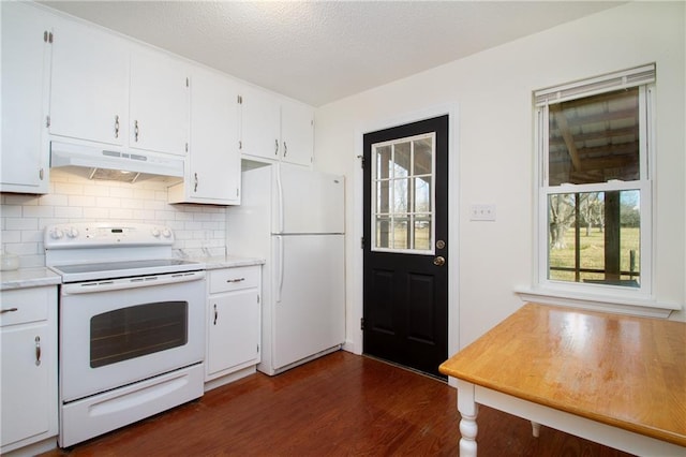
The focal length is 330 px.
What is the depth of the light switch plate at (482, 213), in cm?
240.2
